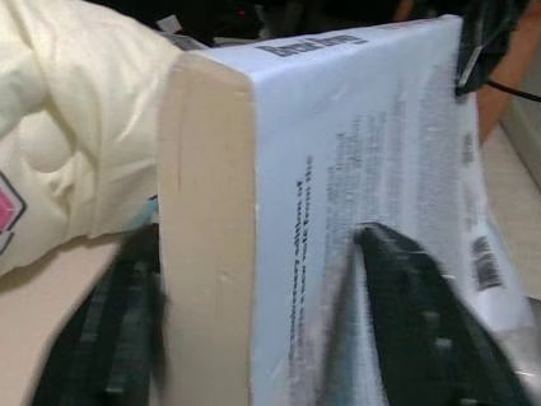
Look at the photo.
How far does the book at (326, 187) lie from the point of view of this shot? [inches] Digits only.
=> 3.8
How far does the spot at pixel (386, 280) lie from the point of view of this shot? [inches] Digits only.
=> 3.8
How far does the spot at pixel (489, 364) lie from the point of view of this shot? [inches] Digits only.
=> 3.0
How far does the spot at pixel (257, 116) lie from the point of view of this shot? [inches] Digits only.
=> 2.7
How far does the spot at pixel (46, 74) lie from the point of view of this shot? [inches] Digits only.
=> 10.4
